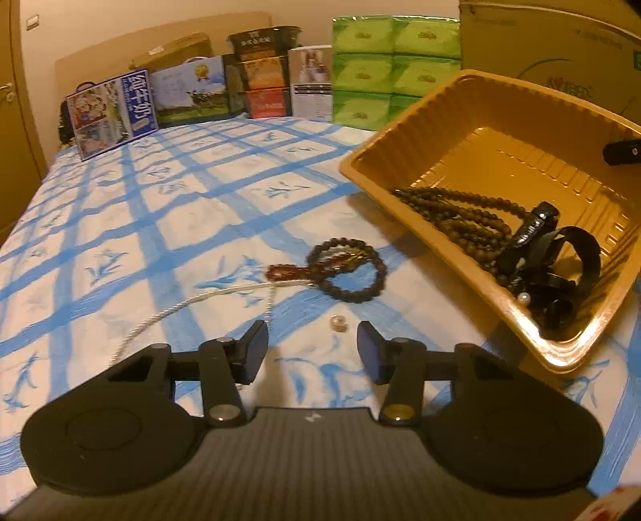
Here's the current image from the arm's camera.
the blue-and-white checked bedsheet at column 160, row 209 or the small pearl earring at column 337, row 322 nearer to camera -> small pearl earring
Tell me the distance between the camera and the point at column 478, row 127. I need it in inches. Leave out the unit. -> 11.7
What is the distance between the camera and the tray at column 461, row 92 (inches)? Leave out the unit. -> 11.1
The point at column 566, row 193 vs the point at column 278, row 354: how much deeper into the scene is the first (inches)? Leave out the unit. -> 1.1
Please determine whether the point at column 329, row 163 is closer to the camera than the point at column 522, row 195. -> no
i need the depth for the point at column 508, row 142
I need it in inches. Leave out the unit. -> 10.4
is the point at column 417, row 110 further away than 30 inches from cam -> no
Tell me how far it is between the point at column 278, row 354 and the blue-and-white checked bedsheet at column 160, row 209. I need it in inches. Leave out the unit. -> 10.5
